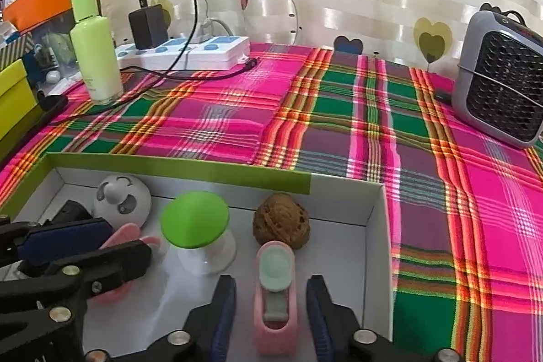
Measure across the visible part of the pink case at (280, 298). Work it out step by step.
Real span ≈ 1.7 cm
Opposite edges: (254, 298), (296, 298)
Apparent span = 296 - 254 = 42 px
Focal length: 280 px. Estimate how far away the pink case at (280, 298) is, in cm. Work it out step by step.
Distance = focal length × real span / apparent span = 280 × 1.7 / 42 = 11.3 cm
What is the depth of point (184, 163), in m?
0.149
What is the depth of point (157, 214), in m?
0.167
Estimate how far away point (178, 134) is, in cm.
22.3
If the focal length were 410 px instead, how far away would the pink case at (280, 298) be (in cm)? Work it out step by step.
Distance = focal length × real span / apparent span = 410 × 1.7 / 42 = 16.6 cm
